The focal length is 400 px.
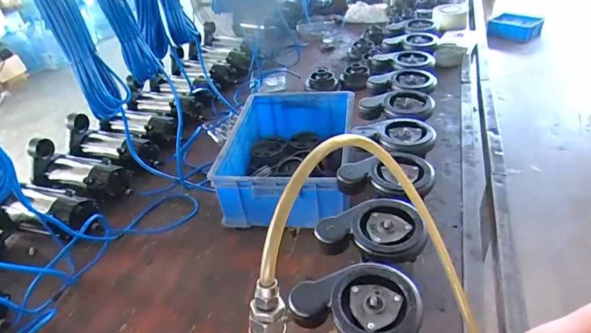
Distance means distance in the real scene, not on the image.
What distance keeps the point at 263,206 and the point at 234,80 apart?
86.2 cm

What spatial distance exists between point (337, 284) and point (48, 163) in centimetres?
92.1

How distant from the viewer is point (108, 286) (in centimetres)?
80.4

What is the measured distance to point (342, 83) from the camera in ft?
4.874

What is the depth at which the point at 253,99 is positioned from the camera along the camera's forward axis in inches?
45.07

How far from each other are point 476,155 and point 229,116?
0.758 meters

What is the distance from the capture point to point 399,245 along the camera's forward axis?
0.578 meters

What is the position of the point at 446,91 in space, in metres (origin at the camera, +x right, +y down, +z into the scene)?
(0.503, -0.250, 1.330)

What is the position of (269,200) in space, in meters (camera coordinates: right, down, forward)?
(-0.053, 0.071, 0.831)

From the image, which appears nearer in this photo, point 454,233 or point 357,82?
point 454,233

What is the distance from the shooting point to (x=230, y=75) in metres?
1.565

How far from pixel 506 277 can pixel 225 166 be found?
0.613 meters

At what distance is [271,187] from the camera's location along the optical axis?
82.1 cm

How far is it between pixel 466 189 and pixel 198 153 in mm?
750

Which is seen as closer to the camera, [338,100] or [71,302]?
[71,302]

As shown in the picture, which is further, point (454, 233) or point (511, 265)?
point (454, 233)

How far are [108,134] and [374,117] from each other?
779 mm

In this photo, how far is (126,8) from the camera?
0.754m

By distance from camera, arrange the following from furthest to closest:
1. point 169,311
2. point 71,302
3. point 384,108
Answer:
1. point 384,108
2. point 71,302
3. point 169,311

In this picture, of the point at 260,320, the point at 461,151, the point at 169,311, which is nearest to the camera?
the point at 260,320

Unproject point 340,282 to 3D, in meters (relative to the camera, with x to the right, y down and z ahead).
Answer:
(0.061, 0.156, 0.536)

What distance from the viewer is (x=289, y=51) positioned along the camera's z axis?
5.727ft

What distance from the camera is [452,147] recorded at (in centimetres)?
111.0
